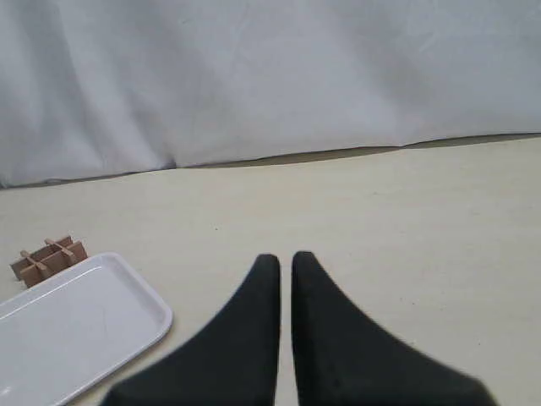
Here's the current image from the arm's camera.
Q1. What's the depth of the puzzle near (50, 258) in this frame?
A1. Roughly 51.8 centimeters from the viewpoint.

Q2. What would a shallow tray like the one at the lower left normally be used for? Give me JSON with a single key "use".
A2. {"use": "holding or carrying small items"}

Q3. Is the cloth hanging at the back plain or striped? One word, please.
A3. Plain

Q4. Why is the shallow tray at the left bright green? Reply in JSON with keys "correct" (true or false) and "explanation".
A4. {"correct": false, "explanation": "The shallow tray is not green; it is white."}

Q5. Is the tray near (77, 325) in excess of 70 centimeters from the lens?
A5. no

